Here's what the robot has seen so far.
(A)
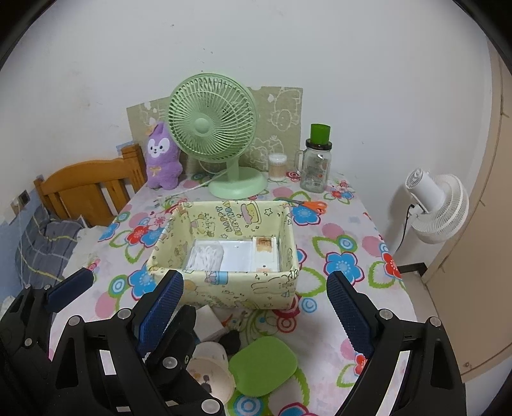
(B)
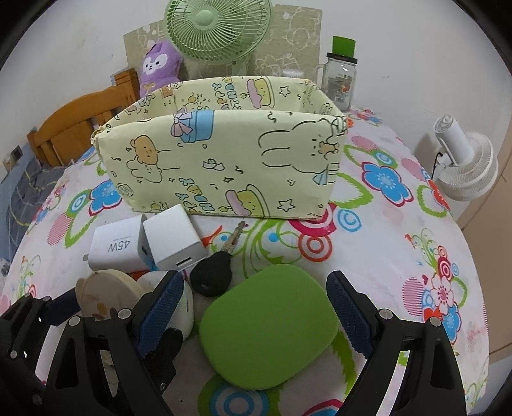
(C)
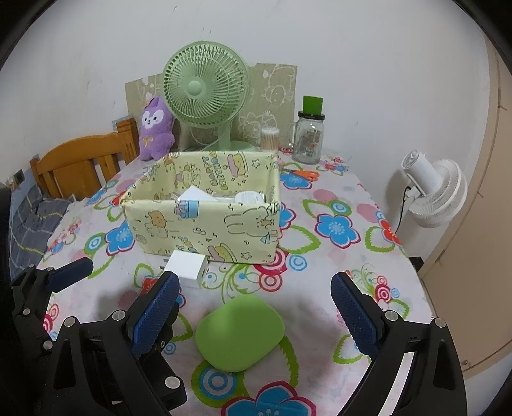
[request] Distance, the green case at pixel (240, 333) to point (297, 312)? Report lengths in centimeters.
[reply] 6.8
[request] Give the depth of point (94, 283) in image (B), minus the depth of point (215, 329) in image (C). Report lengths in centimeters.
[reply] -8.7
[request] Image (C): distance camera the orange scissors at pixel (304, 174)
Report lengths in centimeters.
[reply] 46.3
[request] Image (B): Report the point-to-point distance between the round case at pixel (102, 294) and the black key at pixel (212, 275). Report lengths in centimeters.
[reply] 8.3
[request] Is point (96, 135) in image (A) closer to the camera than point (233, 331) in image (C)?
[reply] no
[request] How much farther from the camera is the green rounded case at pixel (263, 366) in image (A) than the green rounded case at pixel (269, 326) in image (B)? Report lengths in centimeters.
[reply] 9.2
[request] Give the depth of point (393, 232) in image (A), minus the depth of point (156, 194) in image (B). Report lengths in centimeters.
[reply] 65.6
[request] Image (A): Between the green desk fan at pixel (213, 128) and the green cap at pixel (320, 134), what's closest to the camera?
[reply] green desk fan
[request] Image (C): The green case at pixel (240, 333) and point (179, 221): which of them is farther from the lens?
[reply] point (179, 221)
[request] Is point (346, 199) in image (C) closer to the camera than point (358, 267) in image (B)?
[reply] no
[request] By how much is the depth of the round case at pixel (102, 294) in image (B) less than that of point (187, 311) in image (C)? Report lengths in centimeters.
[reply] 10.9
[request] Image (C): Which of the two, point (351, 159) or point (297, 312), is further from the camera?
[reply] point (351, 159)
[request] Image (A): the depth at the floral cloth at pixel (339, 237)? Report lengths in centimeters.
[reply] 39.7
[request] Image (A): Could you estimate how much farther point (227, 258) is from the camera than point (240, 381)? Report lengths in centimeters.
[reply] 16.5
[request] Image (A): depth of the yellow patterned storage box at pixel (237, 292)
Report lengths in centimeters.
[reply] 23.7
